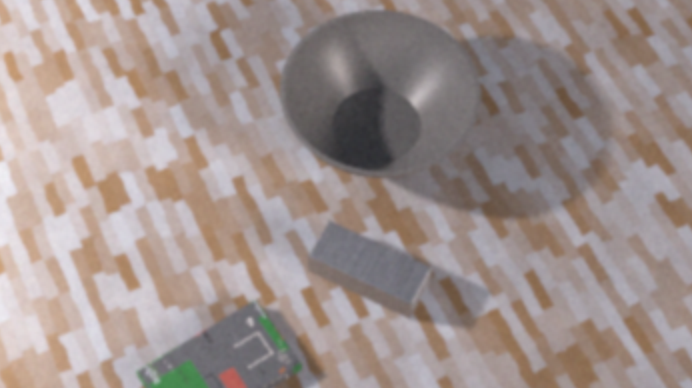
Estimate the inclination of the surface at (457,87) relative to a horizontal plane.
55 degrees

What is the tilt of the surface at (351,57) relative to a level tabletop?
49 degrees

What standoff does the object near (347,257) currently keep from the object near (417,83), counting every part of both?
0.032 m

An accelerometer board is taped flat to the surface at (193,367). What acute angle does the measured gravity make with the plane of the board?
90 degrees

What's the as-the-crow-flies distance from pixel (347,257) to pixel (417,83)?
0.148 m

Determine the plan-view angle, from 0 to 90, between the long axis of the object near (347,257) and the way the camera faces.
66 degrees

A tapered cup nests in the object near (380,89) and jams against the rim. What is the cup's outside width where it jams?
0.125 m

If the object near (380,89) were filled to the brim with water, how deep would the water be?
0.042 m

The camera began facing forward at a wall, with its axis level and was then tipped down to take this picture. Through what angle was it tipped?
60 degrees

